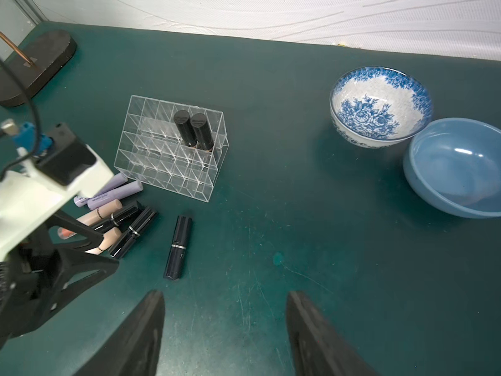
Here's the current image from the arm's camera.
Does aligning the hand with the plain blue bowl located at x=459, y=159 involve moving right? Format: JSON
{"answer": true}
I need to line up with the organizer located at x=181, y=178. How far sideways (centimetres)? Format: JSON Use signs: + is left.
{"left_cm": 6.4}
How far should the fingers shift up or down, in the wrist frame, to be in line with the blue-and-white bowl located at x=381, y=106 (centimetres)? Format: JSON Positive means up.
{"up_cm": 4.4}
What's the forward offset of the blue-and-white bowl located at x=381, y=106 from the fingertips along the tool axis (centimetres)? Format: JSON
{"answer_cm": 26.8}
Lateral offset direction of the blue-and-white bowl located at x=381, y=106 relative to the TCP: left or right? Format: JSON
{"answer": "right"}
